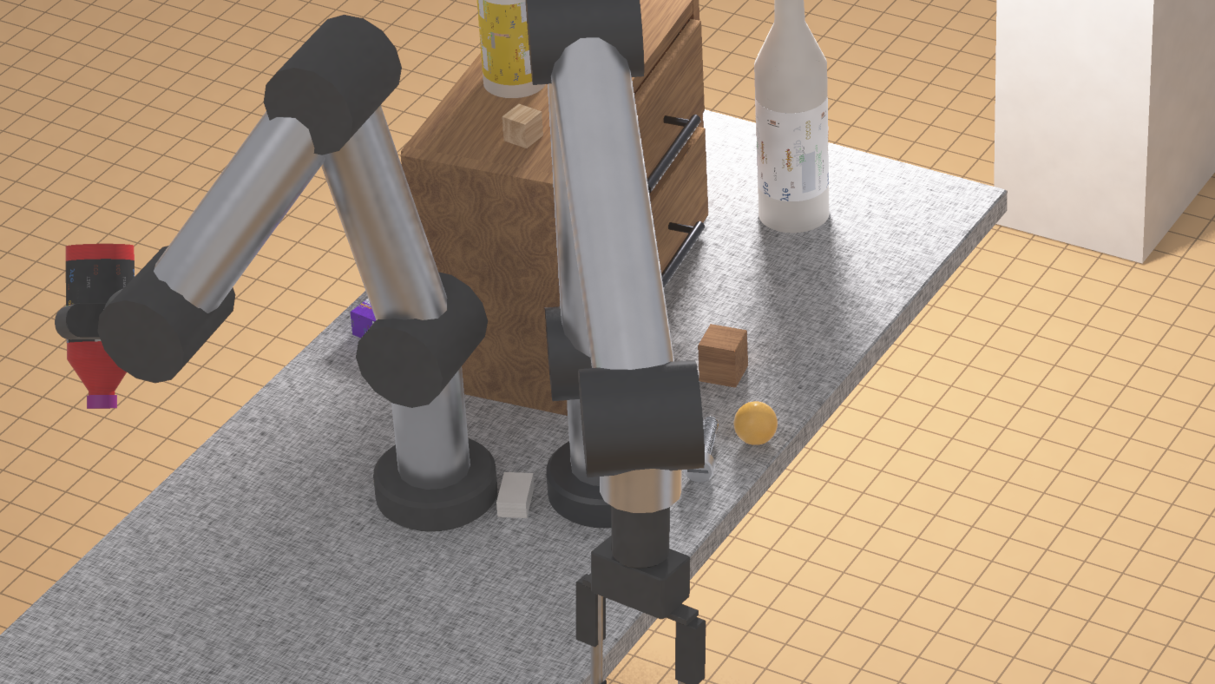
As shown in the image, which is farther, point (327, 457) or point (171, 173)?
point (171, 173)

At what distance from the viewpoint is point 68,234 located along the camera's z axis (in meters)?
5.17

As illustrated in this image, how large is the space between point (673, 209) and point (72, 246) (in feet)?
2.05

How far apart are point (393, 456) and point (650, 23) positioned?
0.53 metres

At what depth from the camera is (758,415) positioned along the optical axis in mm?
3686

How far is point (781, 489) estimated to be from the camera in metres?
4.64

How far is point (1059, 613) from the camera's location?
442.1cm

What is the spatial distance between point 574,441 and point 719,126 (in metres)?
0.69

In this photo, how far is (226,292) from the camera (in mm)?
3472

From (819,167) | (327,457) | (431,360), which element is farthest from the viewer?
(819,167)

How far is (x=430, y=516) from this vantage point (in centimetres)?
361.0

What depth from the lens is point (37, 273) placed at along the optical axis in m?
5.10

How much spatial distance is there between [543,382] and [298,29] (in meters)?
1.94

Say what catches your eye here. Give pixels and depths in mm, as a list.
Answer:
- ball (755, 423): 3684 mm

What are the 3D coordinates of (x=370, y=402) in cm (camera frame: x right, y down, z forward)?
(-23.9, 6.1, 380.0)

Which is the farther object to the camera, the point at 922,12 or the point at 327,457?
the point at 922,12

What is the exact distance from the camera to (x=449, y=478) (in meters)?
3.62

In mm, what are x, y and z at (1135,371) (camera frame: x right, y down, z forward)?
(671, 37, 4801)
